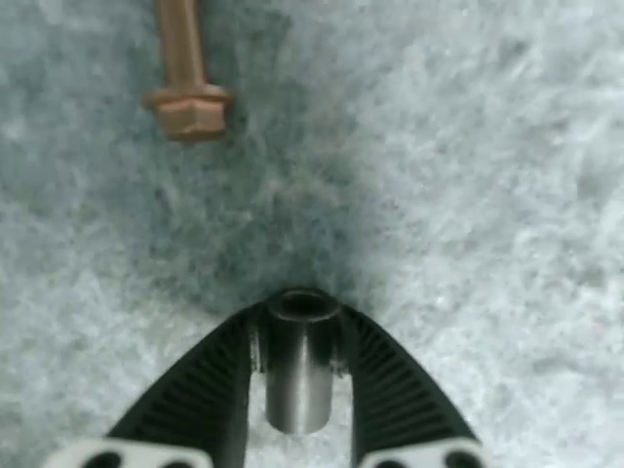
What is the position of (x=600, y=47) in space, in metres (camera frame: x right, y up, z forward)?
(0.076, 0.052, 0.121)

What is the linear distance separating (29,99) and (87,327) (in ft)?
0.194

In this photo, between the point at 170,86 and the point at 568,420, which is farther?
the point at 568,420

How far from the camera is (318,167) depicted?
0.118 metres

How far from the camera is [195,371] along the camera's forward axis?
0.309 ft

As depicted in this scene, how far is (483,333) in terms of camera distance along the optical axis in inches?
5.09

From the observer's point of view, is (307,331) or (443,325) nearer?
(307,331)

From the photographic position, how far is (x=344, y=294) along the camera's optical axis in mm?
124

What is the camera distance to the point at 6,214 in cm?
11.1

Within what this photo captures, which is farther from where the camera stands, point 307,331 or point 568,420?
point 568,420

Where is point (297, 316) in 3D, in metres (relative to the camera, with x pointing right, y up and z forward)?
(-0.006, -0.020, 0.107)

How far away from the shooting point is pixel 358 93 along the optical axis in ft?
0.380

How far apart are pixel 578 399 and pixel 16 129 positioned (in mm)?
175

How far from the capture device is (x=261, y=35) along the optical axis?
11.1 centimetres

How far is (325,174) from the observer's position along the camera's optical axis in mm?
118

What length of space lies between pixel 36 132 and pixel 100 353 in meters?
0.059

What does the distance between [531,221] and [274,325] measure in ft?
0.256

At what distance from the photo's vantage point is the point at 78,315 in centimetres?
11.6

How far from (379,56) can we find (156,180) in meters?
0.066

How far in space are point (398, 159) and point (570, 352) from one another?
79 mm

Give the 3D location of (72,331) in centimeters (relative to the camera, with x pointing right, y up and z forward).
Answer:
(-6.6, -2.5, 11.7)
